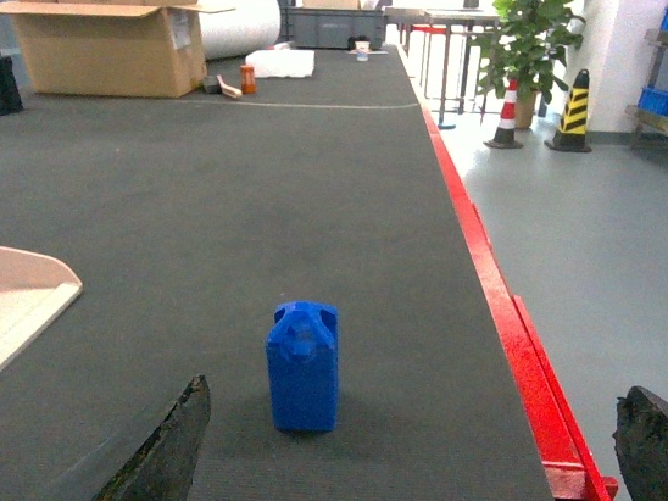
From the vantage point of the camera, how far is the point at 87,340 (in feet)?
1.526

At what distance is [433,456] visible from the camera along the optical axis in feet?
1.109

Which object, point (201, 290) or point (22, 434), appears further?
point (201, 290)

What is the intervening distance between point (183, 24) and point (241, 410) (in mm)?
1464

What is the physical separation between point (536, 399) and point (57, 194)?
780mm

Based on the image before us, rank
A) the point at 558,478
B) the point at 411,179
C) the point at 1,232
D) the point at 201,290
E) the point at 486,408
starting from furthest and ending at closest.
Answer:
1. the point at 411,179
2. the point at 1,232
3. the point at 201,290
4. the point at 486,408
5. the point at 558,478

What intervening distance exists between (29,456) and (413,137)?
971mm

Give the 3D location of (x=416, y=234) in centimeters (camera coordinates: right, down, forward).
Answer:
(11.6, -2.2, 67.8)

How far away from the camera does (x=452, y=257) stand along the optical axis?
2.014 feet

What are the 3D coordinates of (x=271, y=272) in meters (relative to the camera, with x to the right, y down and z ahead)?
(-0.074, 0.026, 0.581)

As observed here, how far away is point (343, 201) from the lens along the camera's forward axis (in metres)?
0.790

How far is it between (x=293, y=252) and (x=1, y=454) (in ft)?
1.186

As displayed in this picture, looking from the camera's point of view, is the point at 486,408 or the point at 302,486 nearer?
the point at 302,486

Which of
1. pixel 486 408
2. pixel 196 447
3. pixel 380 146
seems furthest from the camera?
pixel 380 146

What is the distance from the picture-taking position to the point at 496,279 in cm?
56.7

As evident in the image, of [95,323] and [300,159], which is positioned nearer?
[95,323]

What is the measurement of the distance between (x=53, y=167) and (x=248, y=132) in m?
0.415

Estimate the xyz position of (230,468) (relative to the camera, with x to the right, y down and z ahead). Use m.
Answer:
(-0.071, 0.151, 0.334)

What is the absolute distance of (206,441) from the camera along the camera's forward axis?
355 millimetres

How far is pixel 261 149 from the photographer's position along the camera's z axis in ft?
3.426

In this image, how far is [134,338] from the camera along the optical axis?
1.536 ft

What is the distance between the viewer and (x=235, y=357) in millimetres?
439

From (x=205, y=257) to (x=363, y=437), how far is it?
13.60 inches
